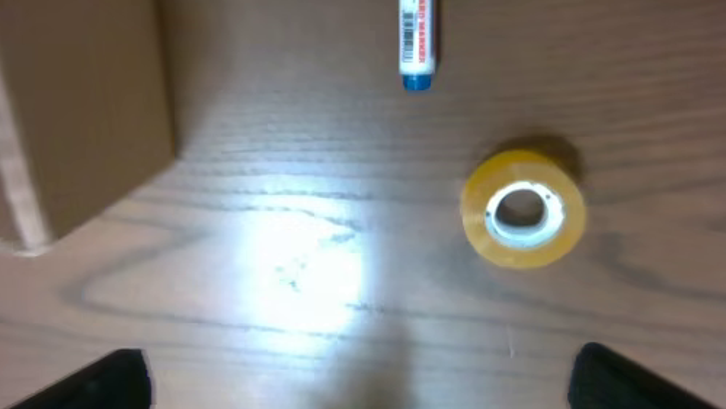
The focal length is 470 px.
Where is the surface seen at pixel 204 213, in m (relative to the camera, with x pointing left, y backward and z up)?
(0.087, -0.257, -0.005)

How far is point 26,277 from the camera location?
0.288 m

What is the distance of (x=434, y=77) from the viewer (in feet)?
0.711

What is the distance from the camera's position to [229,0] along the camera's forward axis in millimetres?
213

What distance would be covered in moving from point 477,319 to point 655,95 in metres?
0.141

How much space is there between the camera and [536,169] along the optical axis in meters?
0.215

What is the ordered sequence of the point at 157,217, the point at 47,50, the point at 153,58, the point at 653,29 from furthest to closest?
the point at 157,217 → the point at 153,58 → the point at 653,29 → the point at 47,50

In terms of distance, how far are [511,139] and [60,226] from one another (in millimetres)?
190

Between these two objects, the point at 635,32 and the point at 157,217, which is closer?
the point at 635,32

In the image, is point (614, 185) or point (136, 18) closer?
point (136, 18)

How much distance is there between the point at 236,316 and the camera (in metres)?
0.282

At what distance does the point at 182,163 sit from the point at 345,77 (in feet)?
0.322

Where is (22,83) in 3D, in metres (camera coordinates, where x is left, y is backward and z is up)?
(0.107, -0.146, 0.038)

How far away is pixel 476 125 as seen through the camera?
223mm

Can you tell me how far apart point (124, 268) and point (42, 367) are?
115mm

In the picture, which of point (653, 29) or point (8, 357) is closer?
point (653, 29)

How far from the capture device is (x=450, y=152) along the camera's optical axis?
229 mm

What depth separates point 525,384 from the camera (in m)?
0.279

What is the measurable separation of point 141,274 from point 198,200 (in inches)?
2.58

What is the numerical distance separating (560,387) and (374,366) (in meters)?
0.110

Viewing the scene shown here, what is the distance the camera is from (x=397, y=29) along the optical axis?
0.210 meters

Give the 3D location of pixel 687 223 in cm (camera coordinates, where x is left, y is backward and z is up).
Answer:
(-15.8, -23.0, -0.9)

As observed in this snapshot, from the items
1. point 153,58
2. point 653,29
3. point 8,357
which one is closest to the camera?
point 653,29
